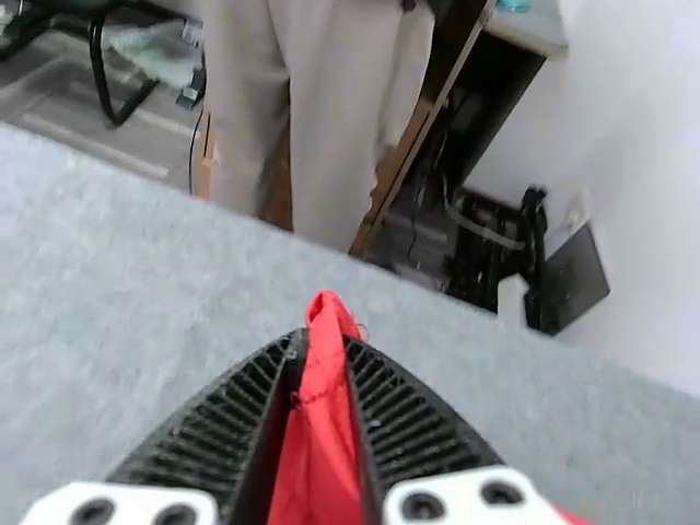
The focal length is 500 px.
Camera-to-point at (616, 21) range?
[A] 52 cm
[B] 110 cm
Answer: [B]
Looking at this photo, what's the depth of the point at (334, 16)?
[A] 149 cm
[B] 62 cm
[C] 96 cm
[D] 40 cm
Answer: [B]
What distance is the point at (575, 61) from the camera at?
[A] 192 cm
[B] 122 cm
[C] 77 cm
[D] 303 cm
Answer: [B]
Tell me how far into the scene the point at (672, 127) sits, measured from the camera.
[A] 44 cm
[B] 93 cm
[C] 10 cm
[D] 21 cm
Answer: [B]
From the camera's point of view, which is nearer: the point at (411, 263) or the point at (300, 476)?
[A] the point at (300, 476)
[B] the point at (411, 263)
Answer: [A]
